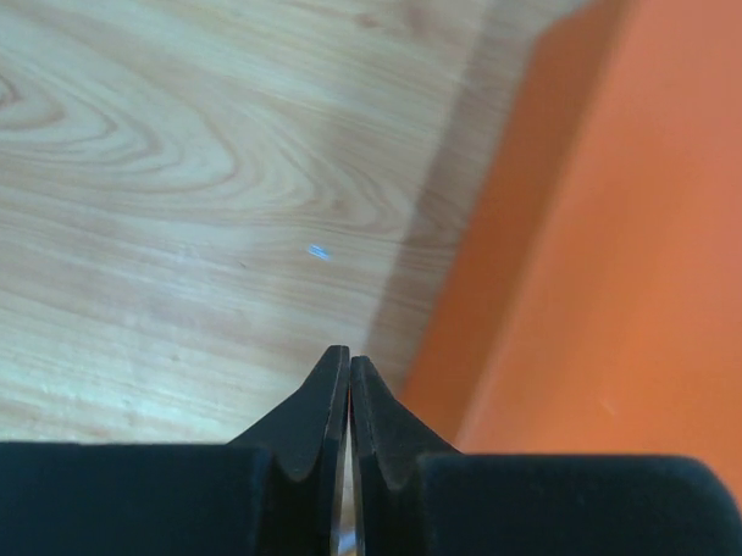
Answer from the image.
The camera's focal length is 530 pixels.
1. What distance lies between the orange box at [643, 328] and the tips of the gripper? I need it in centimeters. Tell me briefly.
Estimated at 10.5 centimetres.
